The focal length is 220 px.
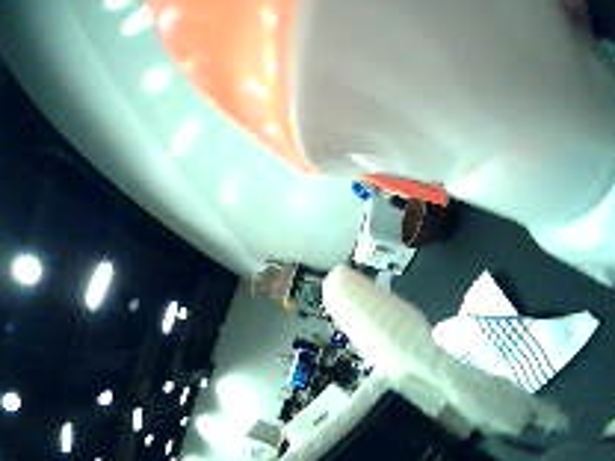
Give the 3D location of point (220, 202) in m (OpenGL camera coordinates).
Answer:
(-0.674, 0.215, -1.657)

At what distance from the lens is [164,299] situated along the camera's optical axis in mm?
3891

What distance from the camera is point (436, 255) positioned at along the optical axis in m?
0.538

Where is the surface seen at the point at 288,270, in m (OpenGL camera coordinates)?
(-0.225, -0.475, -2.630)

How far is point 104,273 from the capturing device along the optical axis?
2237 millimetres

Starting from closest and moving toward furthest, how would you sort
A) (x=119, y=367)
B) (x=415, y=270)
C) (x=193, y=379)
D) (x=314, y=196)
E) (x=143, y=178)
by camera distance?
(x=415, y=270)
(x=314, y=196)
(x=143, y=178)
(x=119, y=367)
(x=193, y=379)

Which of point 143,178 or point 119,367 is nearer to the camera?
point 143,178

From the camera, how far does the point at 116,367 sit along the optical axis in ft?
8.952

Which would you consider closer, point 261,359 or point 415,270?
point 415,270

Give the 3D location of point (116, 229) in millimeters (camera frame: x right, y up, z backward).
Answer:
(-2959, 2, -2800)

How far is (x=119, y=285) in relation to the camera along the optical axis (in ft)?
9.546

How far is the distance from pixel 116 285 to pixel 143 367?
6.158 feet

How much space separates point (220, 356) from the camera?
551.1 centimetres

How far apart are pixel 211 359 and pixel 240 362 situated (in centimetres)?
93.9

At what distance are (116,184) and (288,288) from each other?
286.5cm

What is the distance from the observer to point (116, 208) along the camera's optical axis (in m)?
2.761

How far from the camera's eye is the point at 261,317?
587.1 cm

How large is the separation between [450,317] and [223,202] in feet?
5.327

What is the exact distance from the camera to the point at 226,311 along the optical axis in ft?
20.065

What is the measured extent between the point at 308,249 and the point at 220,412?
18.860ft

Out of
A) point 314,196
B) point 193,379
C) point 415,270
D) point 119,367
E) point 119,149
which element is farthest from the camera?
point 193,379

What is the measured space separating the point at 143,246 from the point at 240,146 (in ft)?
11.444

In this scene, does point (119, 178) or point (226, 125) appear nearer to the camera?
point (226, 125)
